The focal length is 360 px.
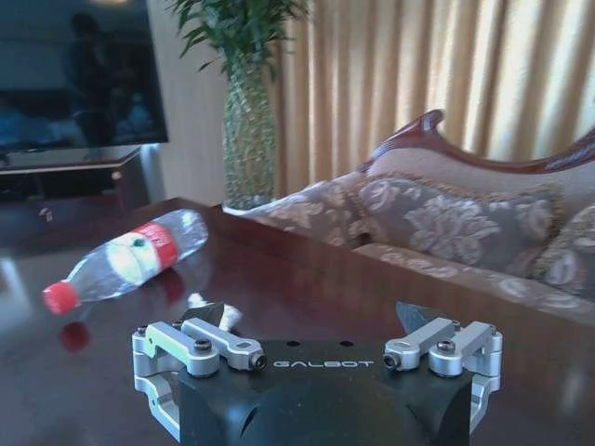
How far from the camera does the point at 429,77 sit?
6.616 ft

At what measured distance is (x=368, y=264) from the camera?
0.476 m

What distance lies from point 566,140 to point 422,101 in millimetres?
738

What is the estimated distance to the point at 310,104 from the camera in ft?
8.284

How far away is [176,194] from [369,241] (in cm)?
172.4

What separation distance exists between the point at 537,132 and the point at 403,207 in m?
0.928

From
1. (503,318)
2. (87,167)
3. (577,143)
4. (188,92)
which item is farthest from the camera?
(188,92)

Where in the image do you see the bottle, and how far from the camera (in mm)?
(131, 261), 424 mm

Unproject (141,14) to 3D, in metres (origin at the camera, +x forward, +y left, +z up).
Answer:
(2.042, 0.861, 1.199)

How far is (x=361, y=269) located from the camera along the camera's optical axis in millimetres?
465

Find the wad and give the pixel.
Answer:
(225, 317)

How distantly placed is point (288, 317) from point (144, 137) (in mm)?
2207

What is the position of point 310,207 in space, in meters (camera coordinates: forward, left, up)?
(1.395, -0.063, 0.069)

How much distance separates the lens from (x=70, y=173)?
2.122 meters

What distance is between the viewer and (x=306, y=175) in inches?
108.54

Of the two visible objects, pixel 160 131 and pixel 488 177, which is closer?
pixel 488 177

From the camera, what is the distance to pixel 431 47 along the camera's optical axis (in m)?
1.961

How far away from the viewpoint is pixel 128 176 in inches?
90.46

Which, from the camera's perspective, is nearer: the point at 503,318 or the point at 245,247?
the point at 503,318
